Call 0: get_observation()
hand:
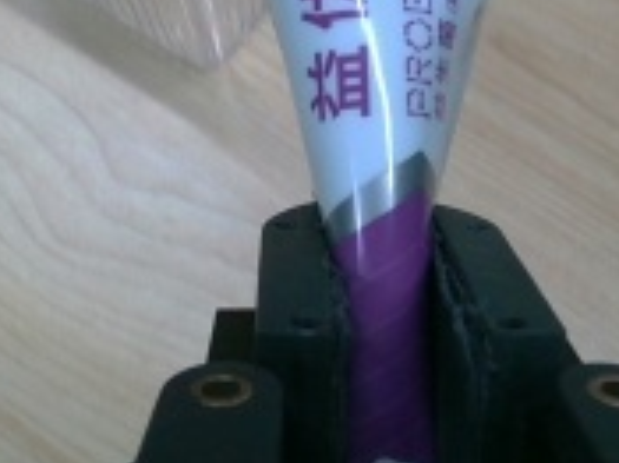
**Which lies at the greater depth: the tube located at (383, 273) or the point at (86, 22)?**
The point at (86, 22).

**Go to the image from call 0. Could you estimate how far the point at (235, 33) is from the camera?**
Around 23.8 cm.

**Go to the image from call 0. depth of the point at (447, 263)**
Around 9.3 cm.

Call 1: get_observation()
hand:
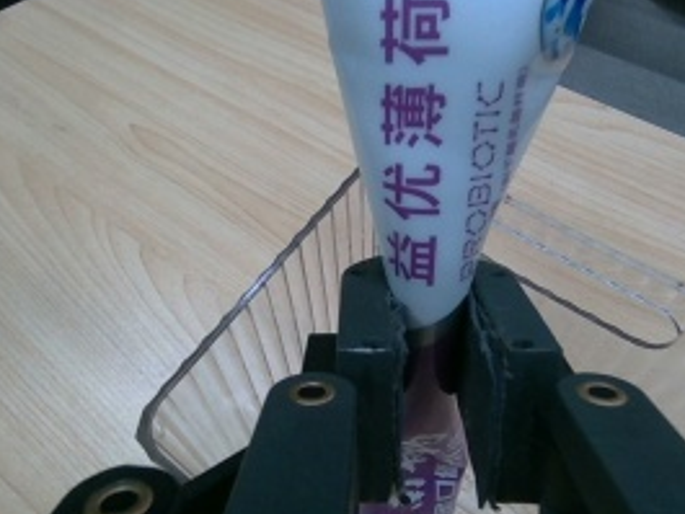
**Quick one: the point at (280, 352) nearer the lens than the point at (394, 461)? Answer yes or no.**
No.

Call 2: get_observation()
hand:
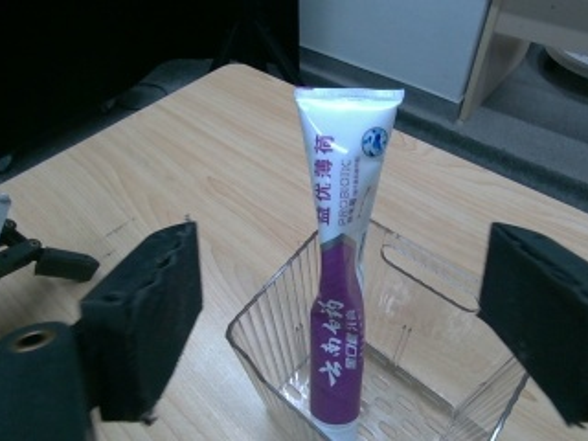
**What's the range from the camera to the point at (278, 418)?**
Around 22.5 cm.

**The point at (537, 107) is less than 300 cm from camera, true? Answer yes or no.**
Yes.

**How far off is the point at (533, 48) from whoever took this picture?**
Around 172.2 cm.

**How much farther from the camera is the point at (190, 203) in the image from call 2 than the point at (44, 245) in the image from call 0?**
14.9 cm.

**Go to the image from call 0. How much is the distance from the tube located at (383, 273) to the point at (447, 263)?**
Around 0.9 cm.

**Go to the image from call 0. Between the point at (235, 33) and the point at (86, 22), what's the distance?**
Around 5.3 cm.

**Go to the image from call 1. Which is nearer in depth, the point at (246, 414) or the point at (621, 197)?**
The point at (246, 414).

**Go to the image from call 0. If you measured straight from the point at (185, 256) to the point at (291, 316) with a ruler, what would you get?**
Around 15.3 cm.

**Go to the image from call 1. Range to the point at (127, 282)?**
Around 25.5 cm.

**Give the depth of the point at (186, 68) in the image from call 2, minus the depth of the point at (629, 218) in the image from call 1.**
143.6 cm.

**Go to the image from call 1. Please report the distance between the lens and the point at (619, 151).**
Around 30.6 cm.

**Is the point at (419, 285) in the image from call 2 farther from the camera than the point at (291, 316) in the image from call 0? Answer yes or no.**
Yes.

